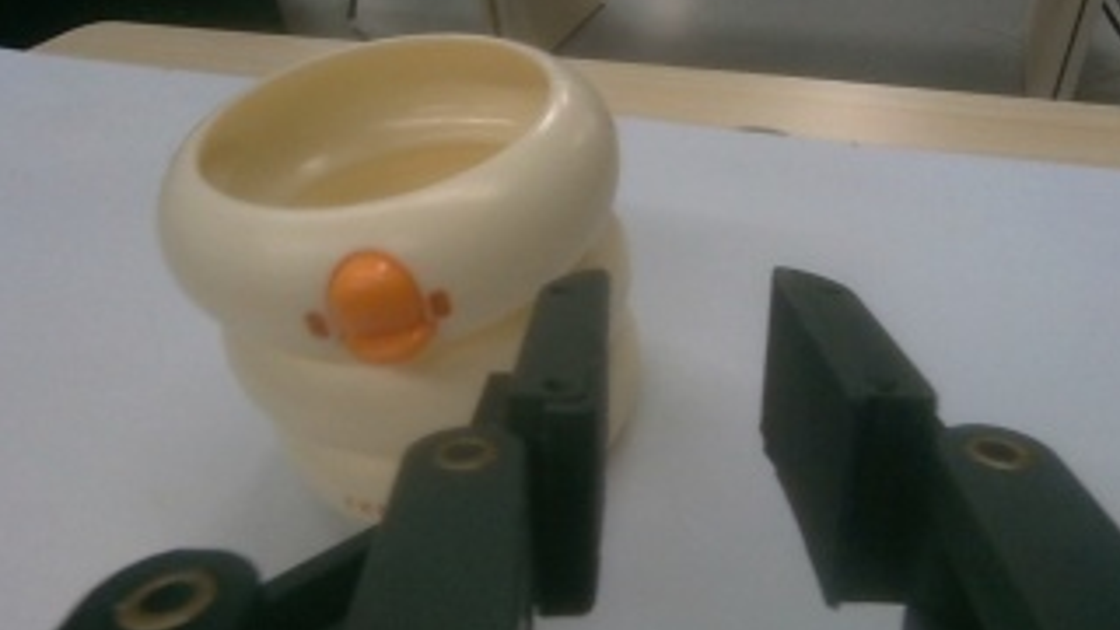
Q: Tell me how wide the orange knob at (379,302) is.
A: 1.8 cm
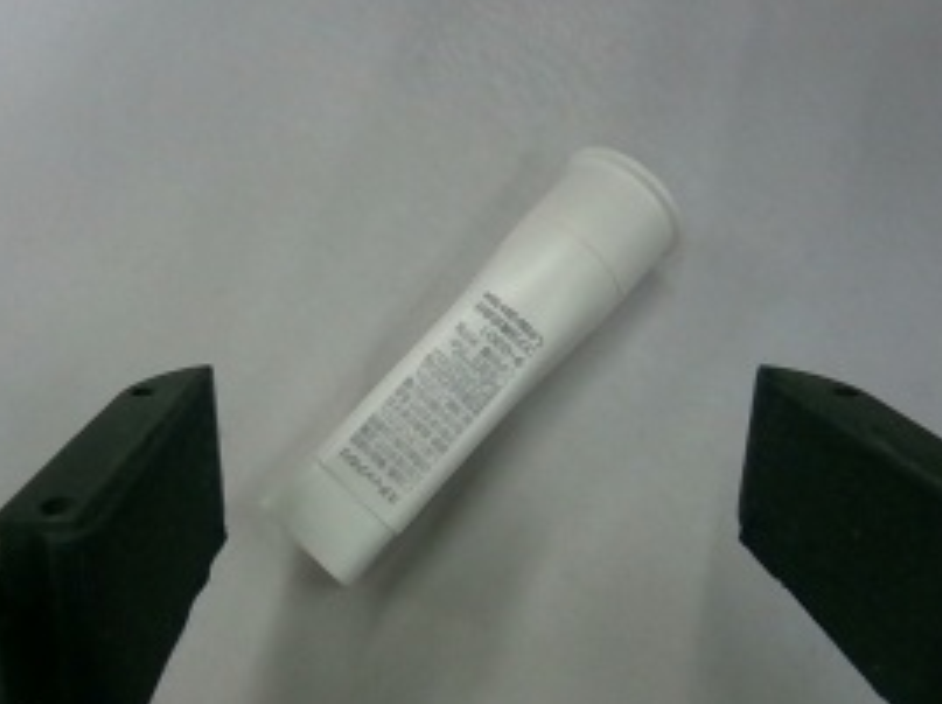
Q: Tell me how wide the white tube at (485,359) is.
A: 2.0 cm
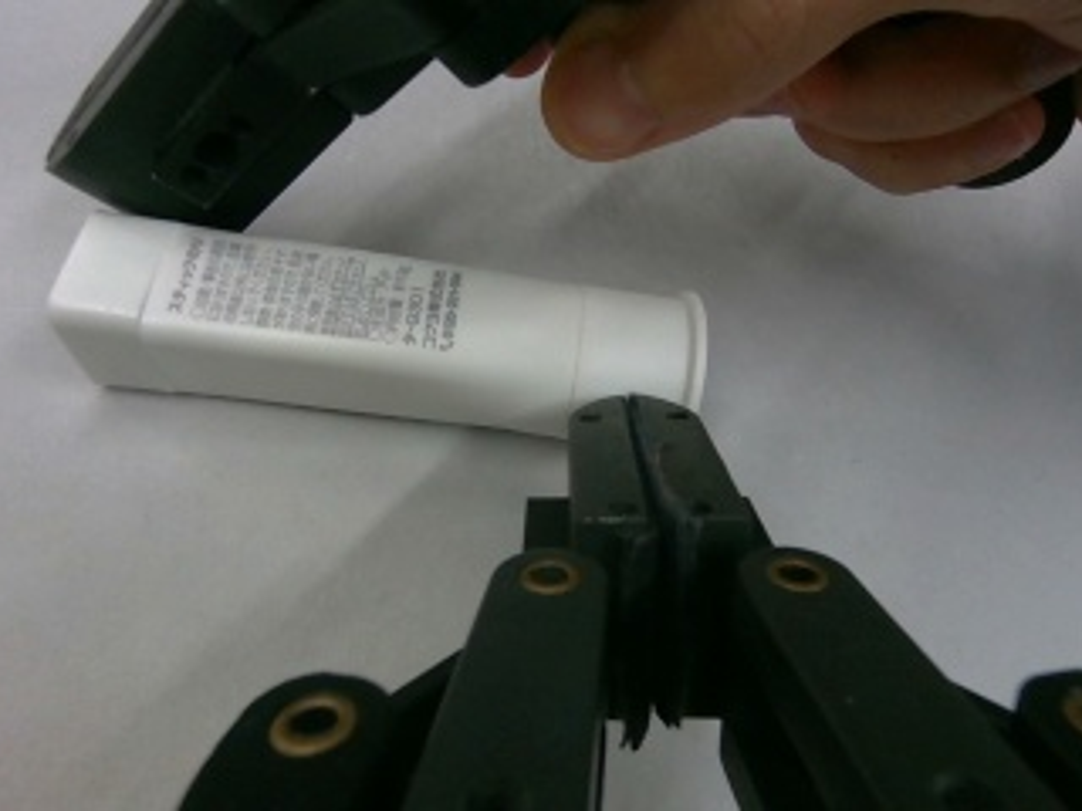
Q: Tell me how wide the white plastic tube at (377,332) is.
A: 2.5 cm
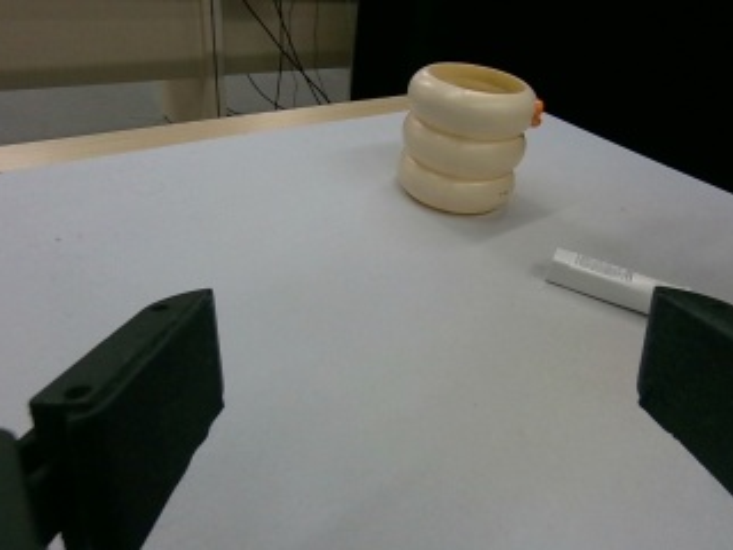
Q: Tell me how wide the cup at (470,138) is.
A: 9.3 cm
